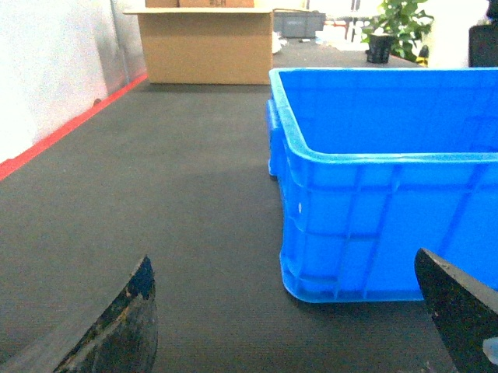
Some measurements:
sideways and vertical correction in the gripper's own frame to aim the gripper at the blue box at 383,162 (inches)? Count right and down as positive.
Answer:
[3.2, 1.0]
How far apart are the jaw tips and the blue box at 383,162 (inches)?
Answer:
6.1
